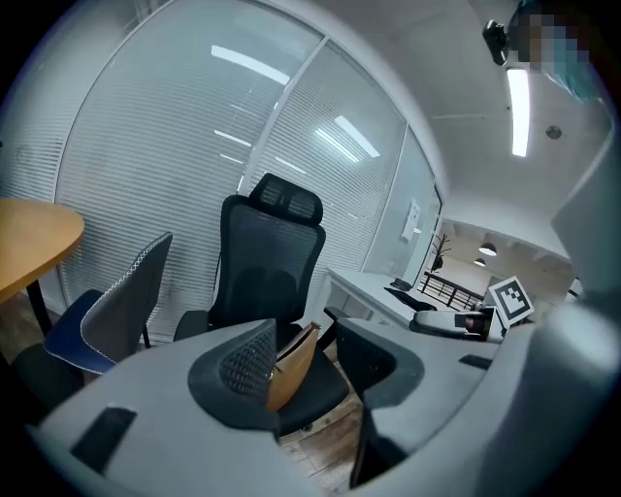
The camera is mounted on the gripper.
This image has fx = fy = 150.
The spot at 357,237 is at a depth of 1130 mm.
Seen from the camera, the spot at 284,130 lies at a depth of 635 mm.
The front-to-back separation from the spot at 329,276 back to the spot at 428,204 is 754 mm.
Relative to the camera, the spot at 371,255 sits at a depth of 1293 mm.
